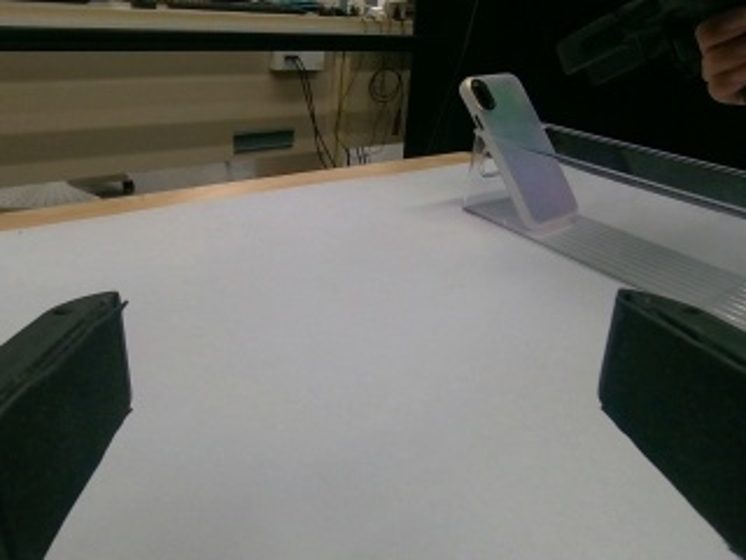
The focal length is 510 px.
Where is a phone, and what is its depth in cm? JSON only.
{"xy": [495, 96], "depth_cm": 44.5}
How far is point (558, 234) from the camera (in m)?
0.421
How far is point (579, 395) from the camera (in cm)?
25.0
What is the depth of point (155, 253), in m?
0.363
